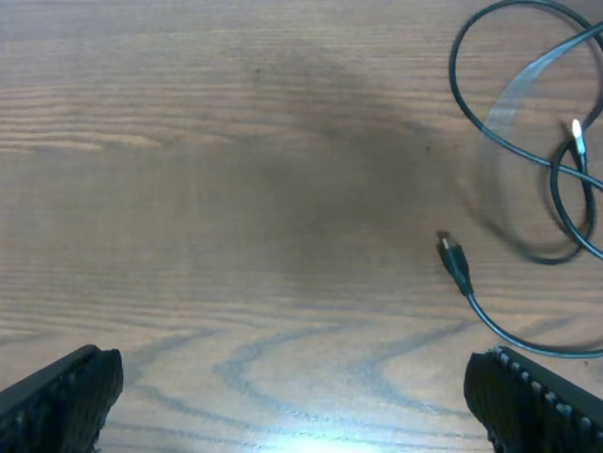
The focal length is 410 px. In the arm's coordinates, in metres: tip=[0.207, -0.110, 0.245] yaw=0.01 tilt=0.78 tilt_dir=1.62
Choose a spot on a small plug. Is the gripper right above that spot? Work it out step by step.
Small plug: at (449, 247)
Spot straight below the gripper: (304, 365)
Offset right in the image ~ 0.126 m
Offset up in the image ~ 0.100 m
Image right, in the arm's axes = (cos(yaw), sin(yaw)) = (cos(0.01), sin(0.01)) = (1.000, 0.010)
Image up, in the arm's axes = (-sin(yaw), cos(yaw)) = (-0.010, 1.000)
Move = offset right * image right + offset up * image up = 0.126 * (1.000, 0.010) + 0.100 * (-0.010, 1.000) = (0.125, 0.101) m
Target = tip + move = (0.207, -0.110) + (0.125, 0.101) = (0.332, -0.009) m
Distance to move = sqrt(0.125**2 + 0.101**2) = 0.161 m
Lined up (within 0.02 m)? 0.161 >= 0.02, so no
